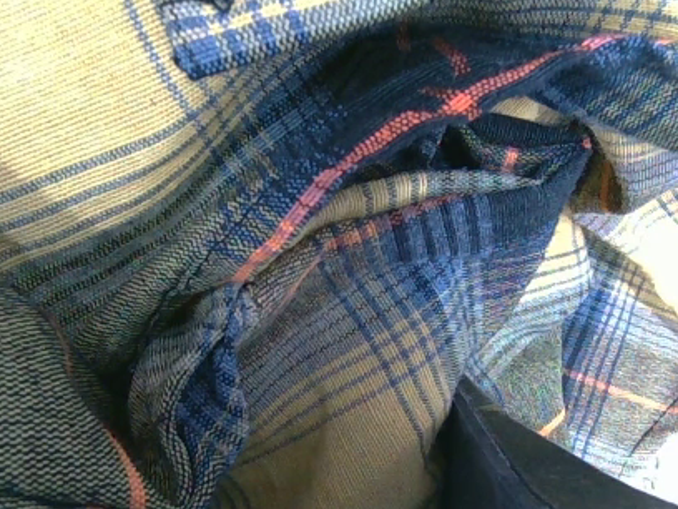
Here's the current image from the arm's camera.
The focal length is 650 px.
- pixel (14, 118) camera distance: 71mm
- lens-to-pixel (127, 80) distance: 72mm
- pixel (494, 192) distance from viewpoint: 103mm
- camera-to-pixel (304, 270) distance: 94mm
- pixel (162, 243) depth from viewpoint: 83mm
